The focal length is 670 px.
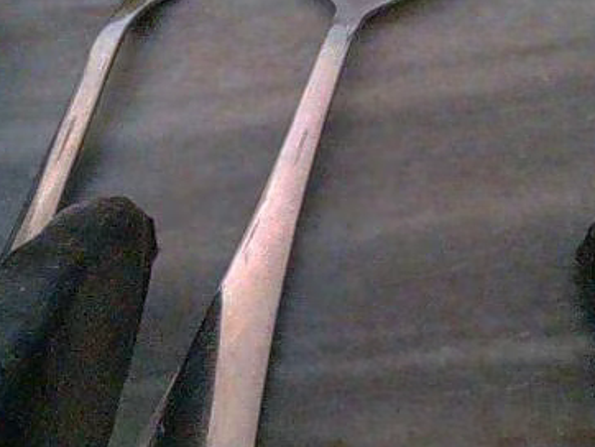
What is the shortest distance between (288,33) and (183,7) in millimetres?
25

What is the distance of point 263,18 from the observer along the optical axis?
13.1 cm

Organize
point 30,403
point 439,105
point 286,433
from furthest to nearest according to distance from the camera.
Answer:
point 439,105 > point 286,433 > point 30,403

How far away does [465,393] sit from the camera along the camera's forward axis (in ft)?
0.292

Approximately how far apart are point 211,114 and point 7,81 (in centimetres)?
4.4

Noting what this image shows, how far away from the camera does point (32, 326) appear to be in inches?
2.55

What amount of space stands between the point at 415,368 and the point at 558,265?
26 millimetres

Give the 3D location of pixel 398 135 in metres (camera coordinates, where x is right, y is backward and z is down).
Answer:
(0.017, -0.112, -0.015)

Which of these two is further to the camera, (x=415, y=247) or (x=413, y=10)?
(x=413, y=10)

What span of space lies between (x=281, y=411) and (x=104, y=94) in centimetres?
7.0

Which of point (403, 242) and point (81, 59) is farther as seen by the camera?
point (81, 59)

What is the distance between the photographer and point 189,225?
0.107 metres

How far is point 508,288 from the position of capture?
9.6 centimetres

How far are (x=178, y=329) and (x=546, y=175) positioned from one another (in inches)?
2.43

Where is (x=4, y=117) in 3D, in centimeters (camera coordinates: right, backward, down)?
(-5.6, -12.5, -2.0)

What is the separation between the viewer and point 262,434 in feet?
0.292

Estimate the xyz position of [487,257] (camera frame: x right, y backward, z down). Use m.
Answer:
(0.028, -0.099, 0.005)

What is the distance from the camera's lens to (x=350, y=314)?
96mm

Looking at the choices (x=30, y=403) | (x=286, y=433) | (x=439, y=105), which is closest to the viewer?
(x=30, y=403)

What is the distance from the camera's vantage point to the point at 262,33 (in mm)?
129

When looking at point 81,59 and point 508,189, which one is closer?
point 508,189

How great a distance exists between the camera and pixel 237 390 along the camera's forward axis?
90 millimetres

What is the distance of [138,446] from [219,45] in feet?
0.249
